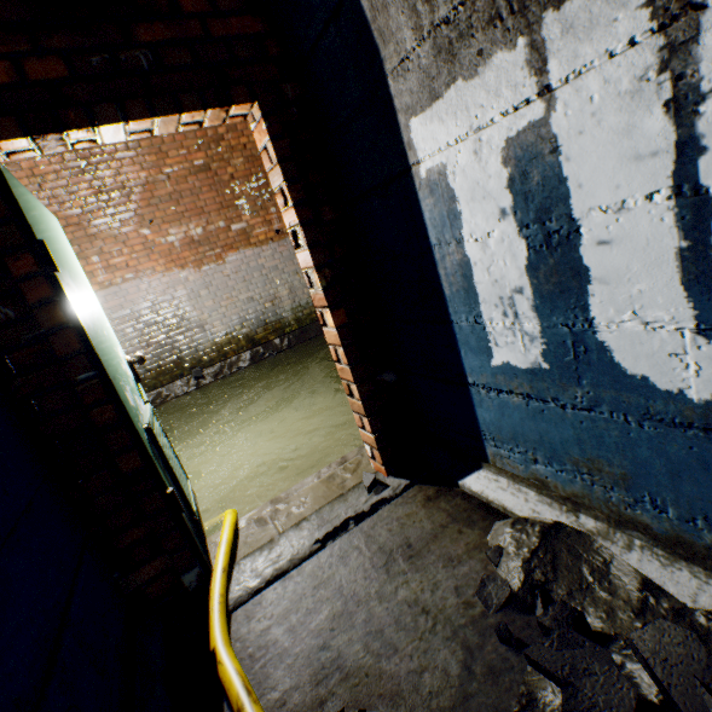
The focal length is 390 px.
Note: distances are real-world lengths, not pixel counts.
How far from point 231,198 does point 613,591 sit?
6607 millimetres

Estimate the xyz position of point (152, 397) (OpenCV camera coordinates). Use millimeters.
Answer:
(-3163, 633, 5965)

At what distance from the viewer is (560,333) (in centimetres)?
131

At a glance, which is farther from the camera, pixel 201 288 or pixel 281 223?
pixel 281 223

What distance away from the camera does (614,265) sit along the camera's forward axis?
108 cm

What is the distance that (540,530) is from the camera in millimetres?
1537

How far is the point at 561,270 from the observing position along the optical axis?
1209mm

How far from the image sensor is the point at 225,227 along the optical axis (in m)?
6.27

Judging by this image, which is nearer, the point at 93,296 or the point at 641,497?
the point at 641,497

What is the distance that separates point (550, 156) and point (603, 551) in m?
1.35

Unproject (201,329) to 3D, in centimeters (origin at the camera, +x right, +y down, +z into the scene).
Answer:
(-255, -44, 630)

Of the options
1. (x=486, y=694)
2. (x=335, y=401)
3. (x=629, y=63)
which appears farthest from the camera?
(x=335, y=401)

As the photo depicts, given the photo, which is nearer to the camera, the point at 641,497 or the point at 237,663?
the point at 641,497

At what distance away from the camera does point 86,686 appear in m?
1.14

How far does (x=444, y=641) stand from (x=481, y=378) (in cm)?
100

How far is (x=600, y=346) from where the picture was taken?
121cm

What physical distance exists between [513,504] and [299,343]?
5502 mm

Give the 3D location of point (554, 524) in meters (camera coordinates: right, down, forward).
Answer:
(0.79, 0.67, 1.57)

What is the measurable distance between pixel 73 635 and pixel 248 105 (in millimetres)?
2142

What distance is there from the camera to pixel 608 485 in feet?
4.59

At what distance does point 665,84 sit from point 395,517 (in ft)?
6.31

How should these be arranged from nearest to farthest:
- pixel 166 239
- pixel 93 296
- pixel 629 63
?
pixel 629 63
pixel 93 296
pixel 166 239

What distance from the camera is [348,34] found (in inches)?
60.3
